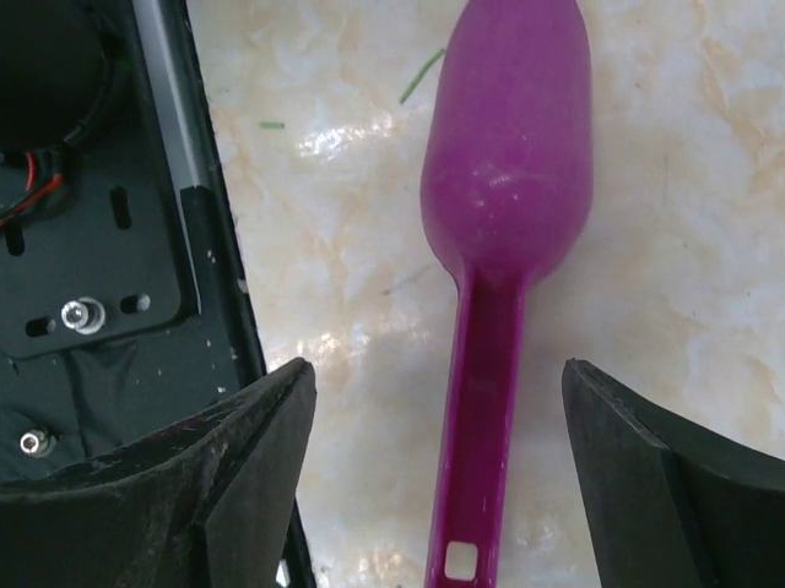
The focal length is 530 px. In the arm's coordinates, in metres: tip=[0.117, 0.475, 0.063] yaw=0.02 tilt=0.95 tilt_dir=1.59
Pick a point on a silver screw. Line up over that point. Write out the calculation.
Silver screw: pixel (82, 312)
Spot straight below the gripper: (444, 366)
Offset right in the picture ≈ -0.129 m
Offset up in the picture ≈ 0.018 m
Picture right, in the arm's axes = (cos(yaw), sin(yaw)) = (cos(0.02), sin(0.02)) = (1.000, 0.020)
Picture up, in the arm's axes = (-sin(yaw), cos(yaw)) = (-0.020, 1.000)
Move = offset right * picture right + offset up * picture up = -0.129 * (1.000, 0.020) + 0.018 * (-0.020, 1.000) = (-0.129, 0.015) m
New position = tip + move = (0.117, 0.475) + (-0.129, 0.015) = (-0.012, 0.490) m
Distance to move = sqrt((-0.129)^2 + 0.015^2) = 0.130 m
Lined up before the move (within 0.02 m)? 0.130 >= 0.02, so no
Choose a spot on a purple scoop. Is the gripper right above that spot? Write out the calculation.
Purple scoop: pixel (508, 162)
Spot straight below the gripper: (444, 366)
Offset right in the picture ≈ 0.019 m
Offset up in the picture ≈ 0.063 m
Picture right, in the arm's axes = (cos(yaw), sin(yaw)) = (cos(0.02), sin(0.02)) = (1.000, 0.020)
Picture up, in the arm's axes = (-sin(yaw), cos(yaw)) = (-0.020, 1.000)
Move = offset right * picture right + offset up * picture up = 0.019 * (1.000, 0.020) + 0.063 * (-0.020, 1.000) = (0.018, 0.063) m
New position = tip + move = (0.117, 0.475) + (0.018, 0.063) = (0.135, 0.538) m
Distance to move = sqrt(0.018^2 + 0.063^2) = 0.066 m
Lined up (within 0.02 m)? 0.066 >= 0.02, so no
